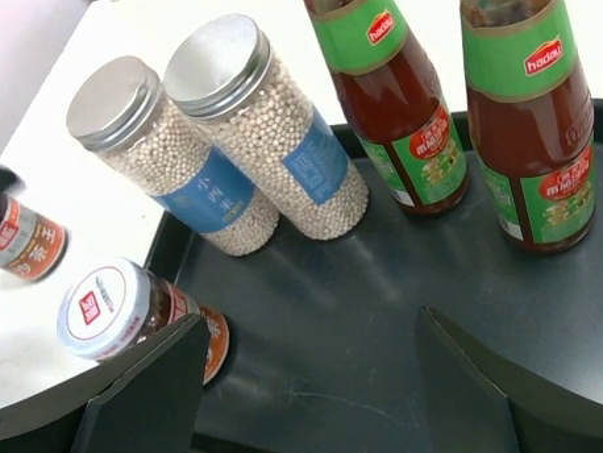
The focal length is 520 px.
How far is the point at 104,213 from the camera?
1.647 feet

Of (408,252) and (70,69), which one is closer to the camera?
(408,252)

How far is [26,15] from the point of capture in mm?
758

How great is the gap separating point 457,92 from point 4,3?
0.658 m

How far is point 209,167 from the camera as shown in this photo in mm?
327

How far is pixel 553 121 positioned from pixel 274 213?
0.221m

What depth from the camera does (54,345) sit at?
446 mm

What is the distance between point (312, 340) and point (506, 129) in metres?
0.183

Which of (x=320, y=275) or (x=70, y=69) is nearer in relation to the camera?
(x=320, y=275)

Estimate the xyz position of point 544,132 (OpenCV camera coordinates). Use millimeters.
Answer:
(98, -38, 205)

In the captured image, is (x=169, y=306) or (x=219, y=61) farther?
(x=169, y=306)

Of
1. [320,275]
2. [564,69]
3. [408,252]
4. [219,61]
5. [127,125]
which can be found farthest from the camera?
[320,275]

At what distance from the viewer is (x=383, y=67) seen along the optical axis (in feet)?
0.783

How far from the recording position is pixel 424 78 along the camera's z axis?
253 mm

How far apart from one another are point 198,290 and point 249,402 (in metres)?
0.104

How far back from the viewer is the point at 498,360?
9.9cm

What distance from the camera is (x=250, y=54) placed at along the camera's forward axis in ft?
0.820

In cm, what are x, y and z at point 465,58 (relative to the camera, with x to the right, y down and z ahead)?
(6.3, -6.4, 19.9)

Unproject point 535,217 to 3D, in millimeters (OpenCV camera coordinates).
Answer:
(117, -4, 253)

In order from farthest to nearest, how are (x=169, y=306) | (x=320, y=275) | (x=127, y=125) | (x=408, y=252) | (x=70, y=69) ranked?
(x=70, y=69)
(x=320, y=275)
(x=408, y=252)
(x=169, y=306)
(x=127, y=125)

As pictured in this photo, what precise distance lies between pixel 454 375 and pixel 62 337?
0.853 ft

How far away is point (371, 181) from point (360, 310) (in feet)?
0.319

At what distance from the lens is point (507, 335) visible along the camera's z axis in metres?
0.275
